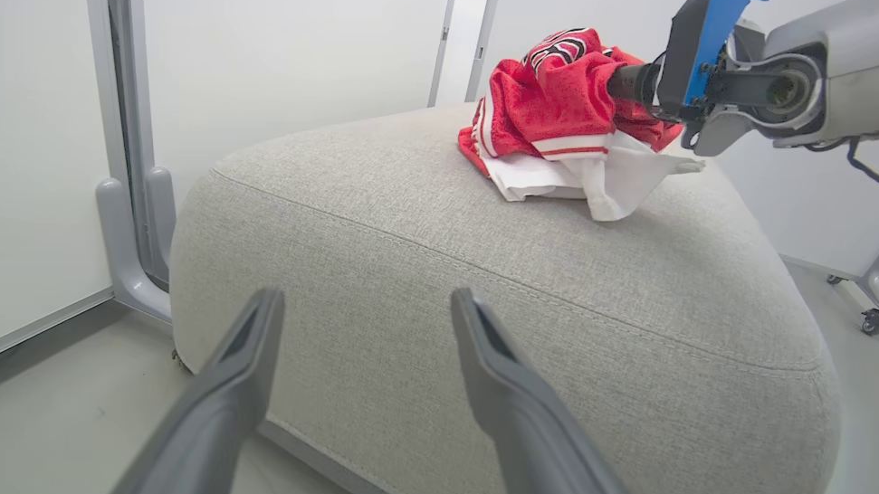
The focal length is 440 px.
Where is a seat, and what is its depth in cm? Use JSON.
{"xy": [436, 301], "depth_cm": 29.9}
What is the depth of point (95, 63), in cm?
51.8
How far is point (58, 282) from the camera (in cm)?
56.9
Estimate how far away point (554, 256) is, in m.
0.294
